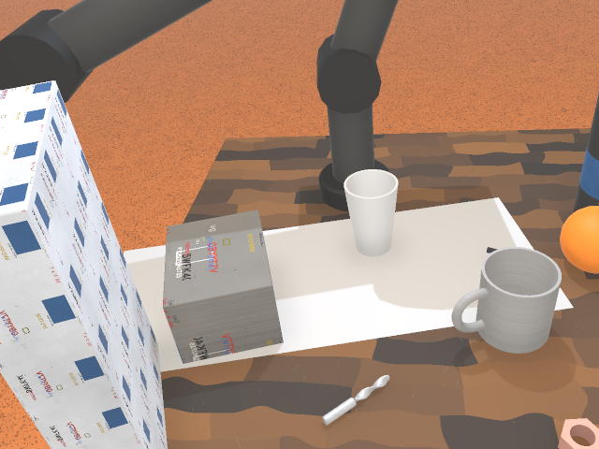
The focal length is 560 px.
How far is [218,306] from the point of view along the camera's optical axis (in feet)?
1.864

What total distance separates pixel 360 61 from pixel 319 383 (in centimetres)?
37.6

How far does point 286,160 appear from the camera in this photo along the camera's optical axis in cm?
93.6

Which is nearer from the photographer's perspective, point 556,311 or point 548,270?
point 548,270

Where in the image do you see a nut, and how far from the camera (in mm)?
(582, 431), 480 mm

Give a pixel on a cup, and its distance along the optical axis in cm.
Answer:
[372, 210], 66.1 cm

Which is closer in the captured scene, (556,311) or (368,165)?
(556,311)

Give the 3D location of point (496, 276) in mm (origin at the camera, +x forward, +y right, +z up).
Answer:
(596, 213, -56)

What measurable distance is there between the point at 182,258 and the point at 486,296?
0.320 meters

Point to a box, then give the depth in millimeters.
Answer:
[219,287], 570 millimeters

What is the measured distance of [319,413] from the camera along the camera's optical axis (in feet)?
1.763

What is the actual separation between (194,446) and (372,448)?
16.5 cm

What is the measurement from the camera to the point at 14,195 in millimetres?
313

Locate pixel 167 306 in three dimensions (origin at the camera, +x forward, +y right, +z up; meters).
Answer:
(0.558, -0.129, -0.080)

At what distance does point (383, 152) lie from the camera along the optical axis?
922 mm

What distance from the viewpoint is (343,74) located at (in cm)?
68.1

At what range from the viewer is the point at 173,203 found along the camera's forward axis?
210.7 cm

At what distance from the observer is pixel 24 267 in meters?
0.319

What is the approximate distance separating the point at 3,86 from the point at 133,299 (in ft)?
0.837
